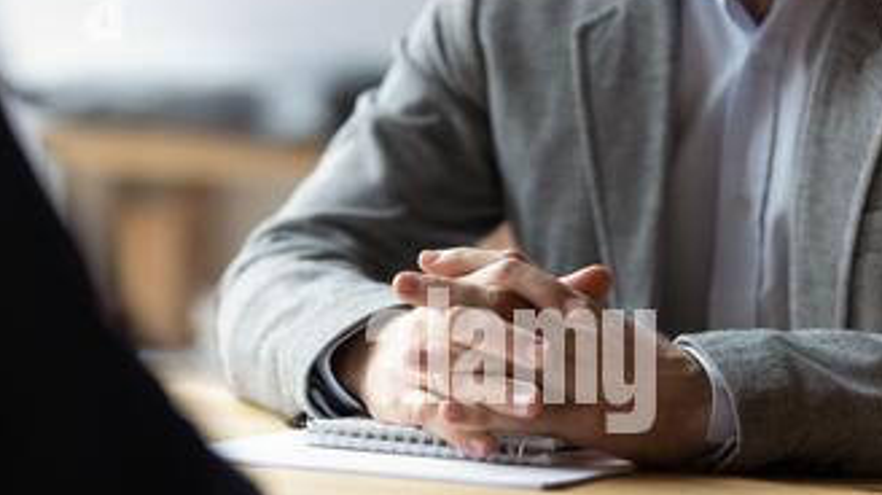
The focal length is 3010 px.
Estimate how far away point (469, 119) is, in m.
2.200
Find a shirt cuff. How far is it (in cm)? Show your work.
Position in the image: (722, 410)
Edges: (697, 348), (727, 461)
Size in the image = √((727 - 697)² + (461 - 348)²) = 117 px
Actual size ≈ 6.7 cm
Depth = focal length × actual size / size in the image = 3010 × 6.7 / 117 = 172.4 cm
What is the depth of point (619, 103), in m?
2.106
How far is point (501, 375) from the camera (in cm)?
175.4
